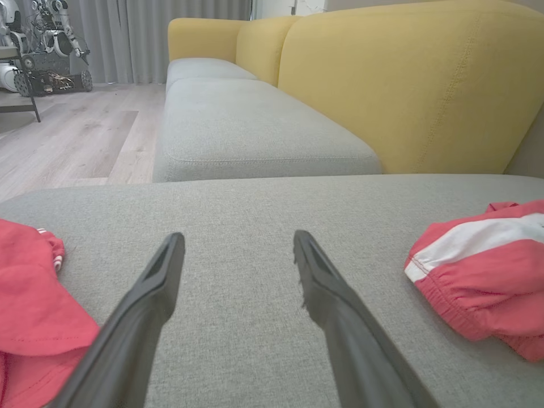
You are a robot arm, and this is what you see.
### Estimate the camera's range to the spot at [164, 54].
approximately 3.20 metres

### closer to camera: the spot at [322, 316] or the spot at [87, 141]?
the spot at [322, 316]

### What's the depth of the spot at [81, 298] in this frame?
approximately 0.21 metres

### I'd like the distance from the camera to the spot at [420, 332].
approximately 0.23 metres

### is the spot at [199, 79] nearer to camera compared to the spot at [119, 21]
yes

